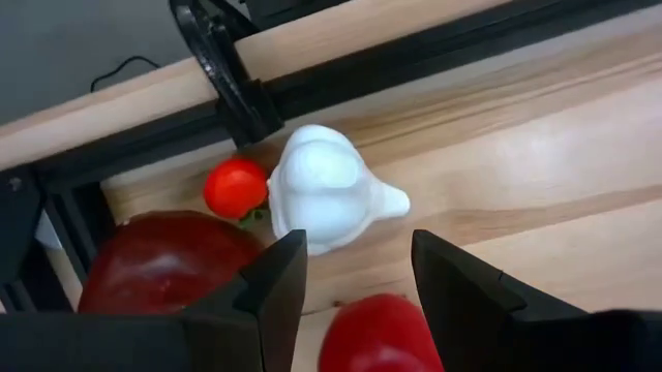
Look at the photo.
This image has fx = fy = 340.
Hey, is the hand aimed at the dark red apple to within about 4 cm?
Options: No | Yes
No

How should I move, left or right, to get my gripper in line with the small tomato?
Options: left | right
left

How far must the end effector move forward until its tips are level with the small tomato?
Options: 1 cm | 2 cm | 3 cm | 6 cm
6 cm

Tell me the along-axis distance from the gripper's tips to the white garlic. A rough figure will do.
3 cm

